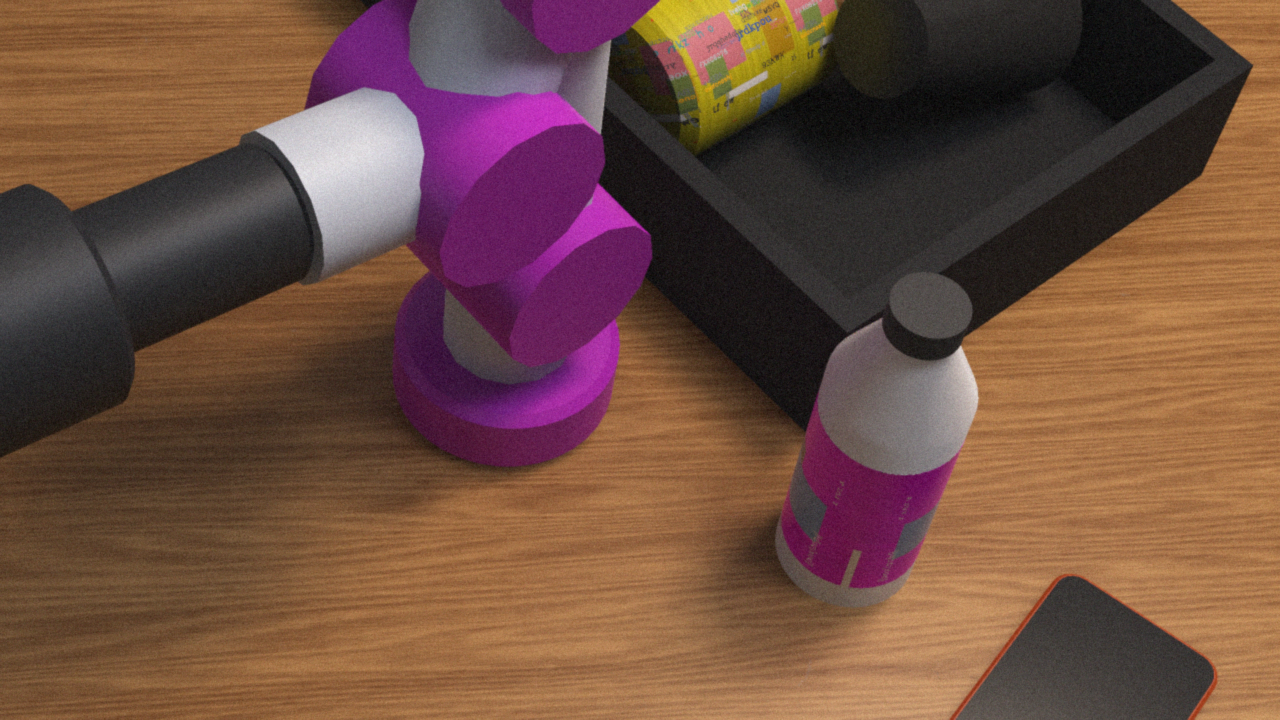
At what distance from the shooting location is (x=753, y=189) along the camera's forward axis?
3.427 ft

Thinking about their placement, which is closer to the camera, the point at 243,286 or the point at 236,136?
the point at 243,286

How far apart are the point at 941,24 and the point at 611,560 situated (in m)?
0.28

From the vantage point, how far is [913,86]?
1000mm

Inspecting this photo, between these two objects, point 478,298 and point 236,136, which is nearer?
point 478,298

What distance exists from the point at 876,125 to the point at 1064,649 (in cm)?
28.8

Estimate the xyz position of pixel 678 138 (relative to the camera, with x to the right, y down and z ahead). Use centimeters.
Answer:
(1.7, -9.8, 100.3)

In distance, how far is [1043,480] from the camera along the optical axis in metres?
0.97

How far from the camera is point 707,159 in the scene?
1.05m

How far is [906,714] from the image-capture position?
89.2cm

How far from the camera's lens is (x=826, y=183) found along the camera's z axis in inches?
41.42

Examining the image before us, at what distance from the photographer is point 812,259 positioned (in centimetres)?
102.3

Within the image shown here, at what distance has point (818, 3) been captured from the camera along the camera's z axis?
1.02m

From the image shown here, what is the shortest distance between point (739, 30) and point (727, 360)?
14.5 centimetres

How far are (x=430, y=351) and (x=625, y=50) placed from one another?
17.1cm

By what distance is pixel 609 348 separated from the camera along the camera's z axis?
0.94 meters

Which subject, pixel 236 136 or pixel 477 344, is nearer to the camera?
pixel 477 344

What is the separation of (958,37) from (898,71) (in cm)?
3.0

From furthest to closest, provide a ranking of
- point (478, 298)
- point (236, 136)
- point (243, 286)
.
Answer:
point (236, 136) → point (478, 298) → point (243, 286)

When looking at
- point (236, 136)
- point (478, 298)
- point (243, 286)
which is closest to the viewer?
point (243, 286)

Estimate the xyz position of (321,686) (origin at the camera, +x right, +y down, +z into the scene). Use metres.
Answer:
(-0.122, 0.125, 0.869)

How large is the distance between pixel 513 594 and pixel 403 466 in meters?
0.07

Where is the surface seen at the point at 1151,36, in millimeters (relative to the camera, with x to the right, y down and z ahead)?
(236, -149, 1052)
